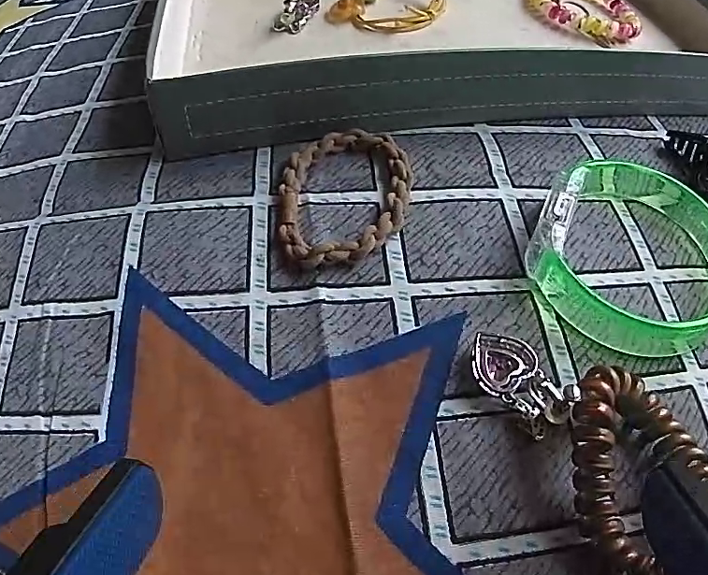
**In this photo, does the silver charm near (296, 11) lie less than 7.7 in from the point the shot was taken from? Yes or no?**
No.

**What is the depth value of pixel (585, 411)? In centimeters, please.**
12.7 cm.

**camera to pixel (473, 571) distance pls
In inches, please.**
4.8 in.

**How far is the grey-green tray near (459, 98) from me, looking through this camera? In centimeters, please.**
21.1 cm.

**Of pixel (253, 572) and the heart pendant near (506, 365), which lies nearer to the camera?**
Pixel (253, 572).

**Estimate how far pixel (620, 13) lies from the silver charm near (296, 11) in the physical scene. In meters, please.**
0.183 m.

